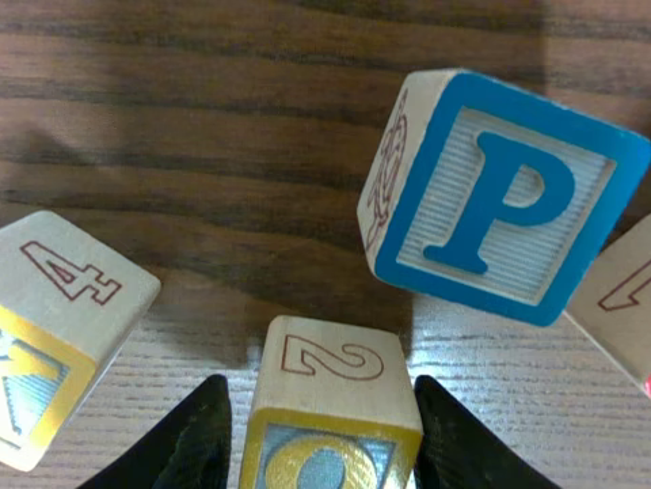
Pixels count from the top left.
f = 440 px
how far away is point (450, 401) from the camera in this shot
1. 16.6cm
2. 3.8cm
3. 8.0cm
3. 8.0cm
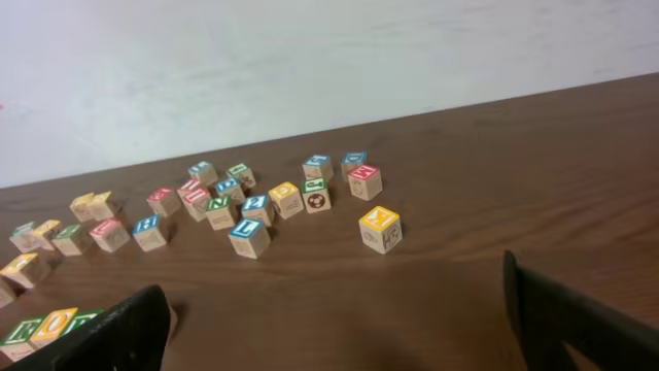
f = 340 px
how far away is point (24, 218) from the camera in this shot
1. 27.2cm
2. 58.0cm
3. 39.7cm
2. 58.0cm
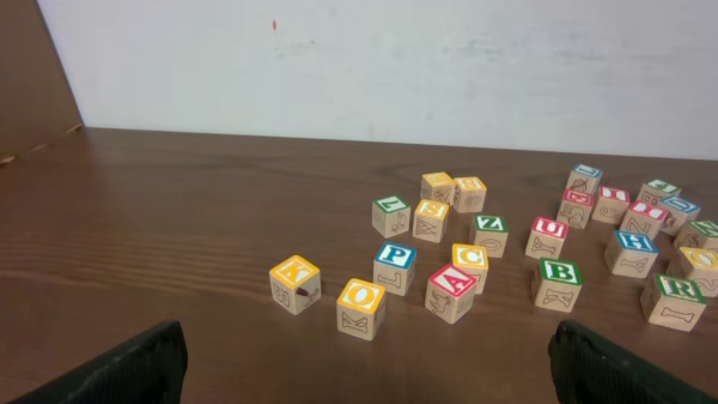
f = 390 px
how far away is point (630, 118) from the camera in this shot
1. 17.3cm
2. 31.2cm
3. 56.1cm
3. 56.1cm
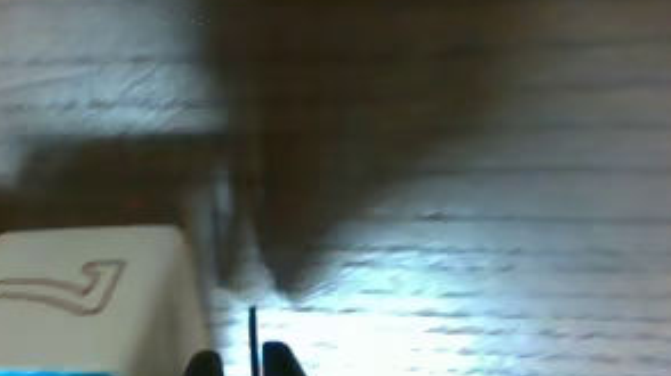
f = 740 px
how far away is point (663, 135) from the camera in this shot
1. 9.3cm
2. 3.1cm
3. 15.9cm
4. 5.4cm
1. 9.3cm
